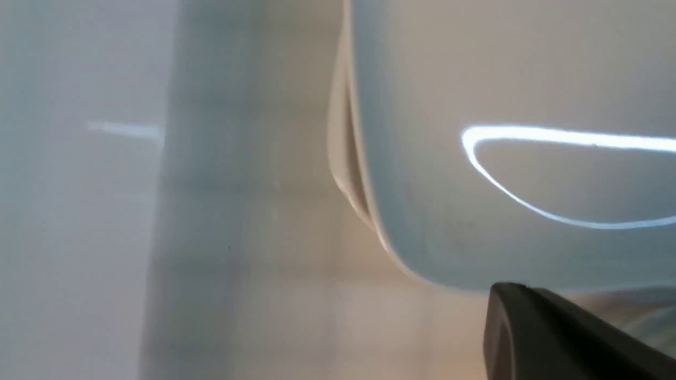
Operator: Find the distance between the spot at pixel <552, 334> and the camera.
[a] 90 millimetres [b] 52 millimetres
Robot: [a] 90 millimetres
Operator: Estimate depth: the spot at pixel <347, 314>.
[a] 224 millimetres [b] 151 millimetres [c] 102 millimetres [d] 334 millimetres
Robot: [a] 224 millimetres
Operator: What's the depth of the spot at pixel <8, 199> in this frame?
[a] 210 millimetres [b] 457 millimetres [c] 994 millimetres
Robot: [a] 210 millimetres
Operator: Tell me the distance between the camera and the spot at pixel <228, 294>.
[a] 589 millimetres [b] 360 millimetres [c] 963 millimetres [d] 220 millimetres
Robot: [d] 220 millimetres
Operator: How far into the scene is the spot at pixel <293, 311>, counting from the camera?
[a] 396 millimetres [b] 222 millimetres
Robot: [b] 222 millimetres
